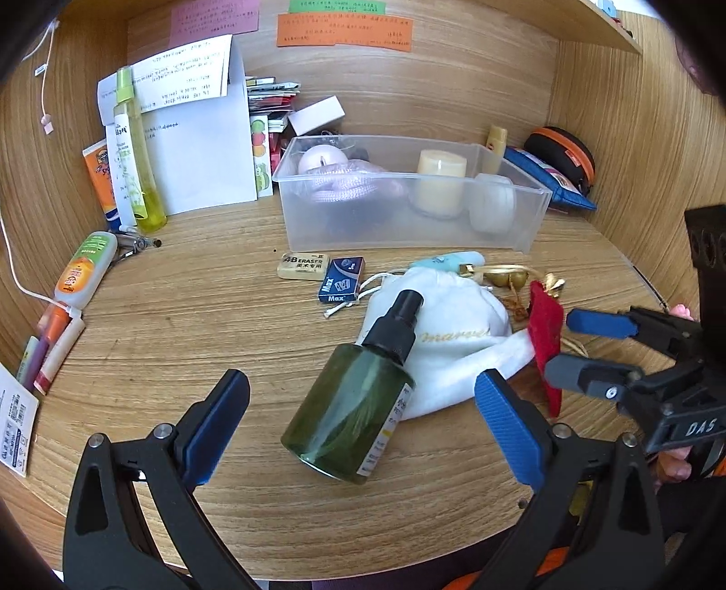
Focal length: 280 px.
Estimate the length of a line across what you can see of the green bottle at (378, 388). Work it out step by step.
Real size: about 3.8 cm
Opposite edges: (329, 359), (406, 405)
Size in pixels = sqrt((406 - 329)^2 + (405 - 359)^2) = 90 px
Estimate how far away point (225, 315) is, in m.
0.187
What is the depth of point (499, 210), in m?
0.234
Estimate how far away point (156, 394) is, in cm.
13.4
